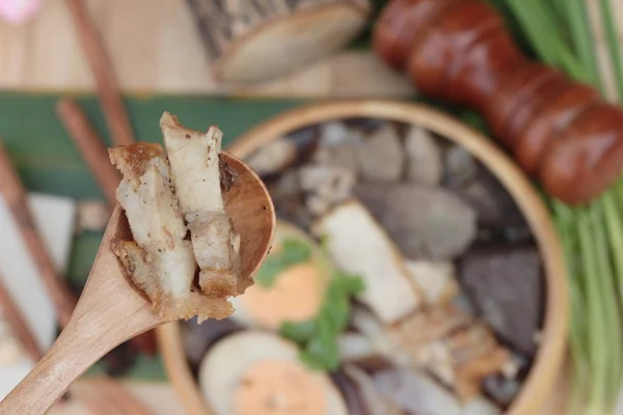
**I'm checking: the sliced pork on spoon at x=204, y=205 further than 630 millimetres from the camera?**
No

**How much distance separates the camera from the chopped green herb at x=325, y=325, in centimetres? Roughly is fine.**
36 centimetres

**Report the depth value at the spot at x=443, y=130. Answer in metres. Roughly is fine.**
0.37 metres

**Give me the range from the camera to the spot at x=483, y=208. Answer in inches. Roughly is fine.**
15 inches

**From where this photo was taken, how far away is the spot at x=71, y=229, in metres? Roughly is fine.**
0.40 metres

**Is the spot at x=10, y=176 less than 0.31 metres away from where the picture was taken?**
No

